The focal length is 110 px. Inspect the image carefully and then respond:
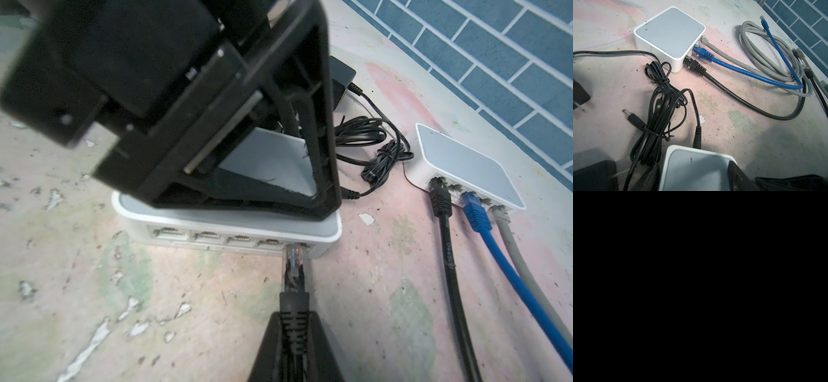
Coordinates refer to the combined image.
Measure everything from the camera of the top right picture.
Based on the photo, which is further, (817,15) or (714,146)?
(817,15)

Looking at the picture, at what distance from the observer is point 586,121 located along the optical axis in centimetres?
8.8

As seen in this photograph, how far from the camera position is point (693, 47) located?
0.169 meters

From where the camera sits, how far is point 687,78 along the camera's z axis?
0.161 meters

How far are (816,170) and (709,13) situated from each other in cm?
37.4

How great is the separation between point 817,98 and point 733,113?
12.05 inches

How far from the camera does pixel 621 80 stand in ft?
0.393

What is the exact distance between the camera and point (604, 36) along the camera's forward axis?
0.139 metres

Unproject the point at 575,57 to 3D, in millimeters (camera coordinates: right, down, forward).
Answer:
(-138, -40, 111)

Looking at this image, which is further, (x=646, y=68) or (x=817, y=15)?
(x=817, y=15)

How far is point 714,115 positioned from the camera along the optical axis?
148mm

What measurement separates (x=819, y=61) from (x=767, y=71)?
16.31 inches

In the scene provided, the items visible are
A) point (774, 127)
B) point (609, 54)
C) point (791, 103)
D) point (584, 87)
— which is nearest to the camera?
point (584, 87)

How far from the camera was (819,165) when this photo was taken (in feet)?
0.606

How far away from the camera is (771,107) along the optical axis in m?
0.209

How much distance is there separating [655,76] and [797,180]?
0.652ft

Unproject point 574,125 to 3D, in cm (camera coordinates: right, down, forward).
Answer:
(-11.0, 2.4, 8.3)
